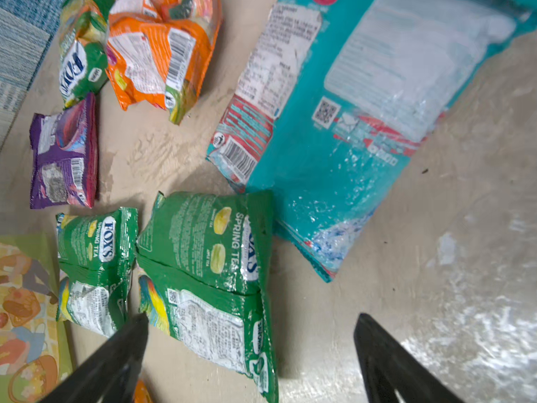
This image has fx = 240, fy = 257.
**Question:** Turning the photo 90 degrees so its left edge becomes the bottom, would the green packet near (95,240) be below or above the gripper?
**Answer:** Below

**Question:** Where, left or right, would the purple packet near (62,135) be in a left-right mirrored copy of the picture?
**Answer:** Right

**Question:** To approach the purple packet near (62,135) from its side facing toward the gripper, should you come in from the right or left, in the camera's view?
**Answer:** Right

**Question:** Which edge of the image, left or right, is the gripper closer to than the green packet near (95,240) is?
**Answer:** Right

